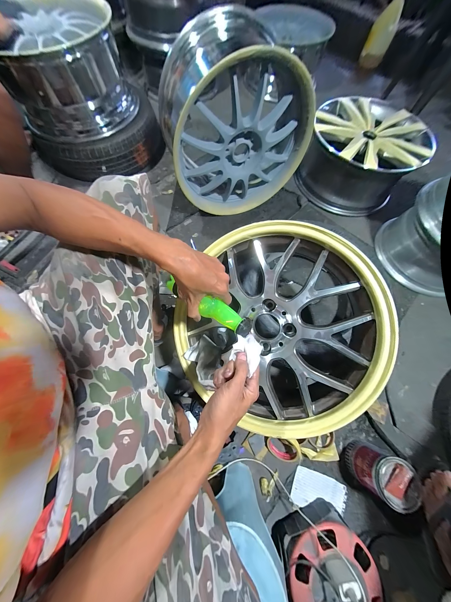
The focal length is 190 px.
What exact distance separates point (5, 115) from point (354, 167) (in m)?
1.133

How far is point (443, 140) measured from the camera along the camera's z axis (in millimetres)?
1128

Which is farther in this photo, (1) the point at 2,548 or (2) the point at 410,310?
(2) the point at 410,310

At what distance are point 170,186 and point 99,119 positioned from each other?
1.200ft

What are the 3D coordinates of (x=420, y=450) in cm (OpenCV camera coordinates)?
(60.5, 46.1, 58.7)

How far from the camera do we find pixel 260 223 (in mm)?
421

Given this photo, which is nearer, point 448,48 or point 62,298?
point 62,298

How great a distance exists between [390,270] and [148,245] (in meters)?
0.993

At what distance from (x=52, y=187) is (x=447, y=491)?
1135 mm

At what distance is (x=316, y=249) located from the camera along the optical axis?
419 mm

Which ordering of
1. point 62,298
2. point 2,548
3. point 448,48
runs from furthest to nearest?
point 448,48 > point 62,298 > point 2,548

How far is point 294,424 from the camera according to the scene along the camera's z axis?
0.408 m

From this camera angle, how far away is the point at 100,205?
11.09 inches

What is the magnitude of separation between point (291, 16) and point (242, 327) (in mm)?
1910

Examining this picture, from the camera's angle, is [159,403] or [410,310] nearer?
[159,403]

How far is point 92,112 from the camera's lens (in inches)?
30.78

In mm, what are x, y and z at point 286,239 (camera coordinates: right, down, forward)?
(138, -141, 432)

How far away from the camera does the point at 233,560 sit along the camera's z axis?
263 mm

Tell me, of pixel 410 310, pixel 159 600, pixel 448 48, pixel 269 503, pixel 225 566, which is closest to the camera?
pixel 159 600

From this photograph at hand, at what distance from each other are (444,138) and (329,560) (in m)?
2.006

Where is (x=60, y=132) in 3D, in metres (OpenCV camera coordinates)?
(-0.698, -0.714, 0.801)

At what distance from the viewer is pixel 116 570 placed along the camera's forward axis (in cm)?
18.9

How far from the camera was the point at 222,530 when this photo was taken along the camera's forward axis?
0.953ft
